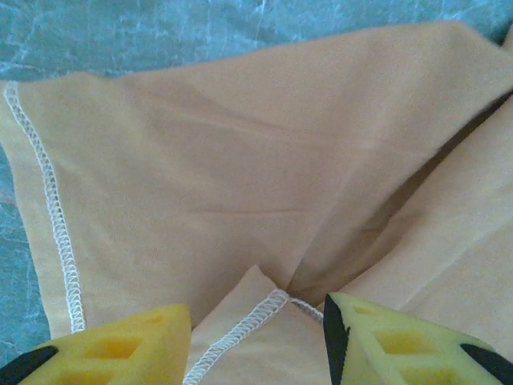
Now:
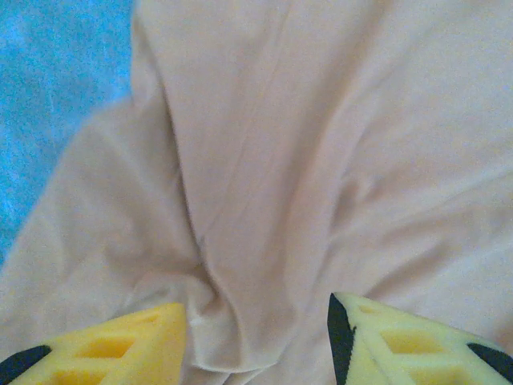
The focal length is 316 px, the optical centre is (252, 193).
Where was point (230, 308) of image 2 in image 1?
out of view
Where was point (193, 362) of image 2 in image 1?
out of view
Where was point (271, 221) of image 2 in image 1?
out of view
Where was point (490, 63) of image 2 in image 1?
out of view
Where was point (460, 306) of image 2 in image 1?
out of view
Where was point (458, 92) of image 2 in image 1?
out of view
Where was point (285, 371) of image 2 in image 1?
out of view
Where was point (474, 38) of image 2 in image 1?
out of view
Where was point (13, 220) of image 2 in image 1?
out of view
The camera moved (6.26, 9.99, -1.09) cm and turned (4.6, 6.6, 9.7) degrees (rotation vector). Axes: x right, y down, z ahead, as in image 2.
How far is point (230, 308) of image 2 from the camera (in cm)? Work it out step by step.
Match in image 1: out of view, so can't triangulate
Depth: about 15.8 cm
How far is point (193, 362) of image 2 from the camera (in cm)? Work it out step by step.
Match in image 1: out of view, so can't triangulate
Depth: about 15.8 cm
